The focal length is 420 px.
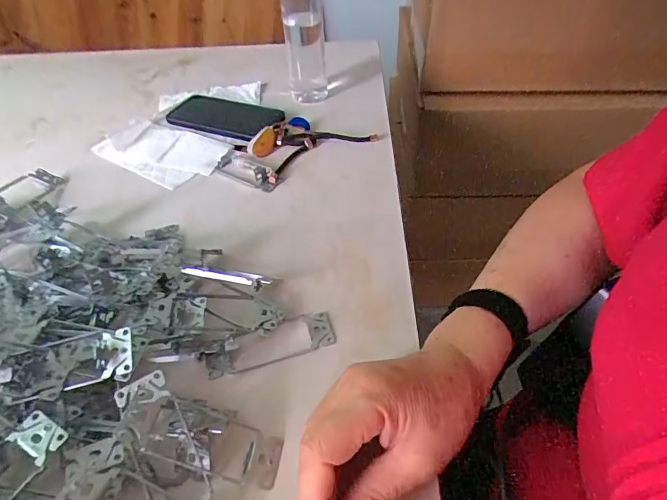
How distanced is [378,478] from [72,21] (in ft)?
5.324

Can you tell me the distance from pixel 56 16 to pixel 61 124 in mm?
1004

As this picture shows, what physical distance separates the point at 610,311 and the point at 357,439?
0.170 m

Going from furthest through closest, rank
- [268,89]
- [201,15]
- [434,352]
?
[201,15] → [268,89] → [434,352]

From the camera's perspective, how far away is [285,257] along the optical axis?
1.394 ft

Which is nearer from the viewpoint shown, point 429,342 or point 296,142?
point 429,342

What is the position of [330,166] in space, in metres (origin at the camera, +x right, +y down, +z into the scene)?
(-0.003, -0.104, 0.527)

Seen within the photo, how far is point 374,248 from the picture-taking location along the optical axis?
427 millimetres

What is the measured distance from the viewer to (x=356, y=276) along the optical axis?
406 mm

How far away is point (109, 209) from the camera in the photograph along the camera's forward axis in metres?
0.489

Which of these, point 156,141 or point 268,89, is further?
point 268,89

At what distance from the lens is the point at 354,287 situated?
397 mm

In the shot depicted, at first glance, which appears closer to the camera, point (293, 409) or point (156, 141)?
point (293, 409)

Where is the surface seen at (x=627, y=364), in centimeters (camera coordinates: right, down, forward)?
(17.3, 6.7, 24.9)

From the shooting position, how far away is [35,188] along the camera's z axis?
20.14 inches

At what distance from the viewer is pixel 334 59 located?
721mm

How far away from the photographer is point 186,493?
27.2cm

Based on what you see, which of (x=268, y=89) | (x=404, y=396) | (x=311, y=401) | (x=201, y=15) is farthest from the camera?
(x=201, y=15)

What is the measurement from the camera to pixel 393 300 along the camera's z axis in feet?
1.258

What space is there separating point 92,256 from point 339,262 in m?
0.236

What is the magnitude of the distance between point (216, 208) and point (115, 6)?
3.873ft

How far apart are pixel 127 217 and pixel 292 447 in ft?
1.033

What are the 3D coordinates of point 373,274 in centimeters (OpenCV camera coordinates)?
(3.8, 2.3, 40.6)
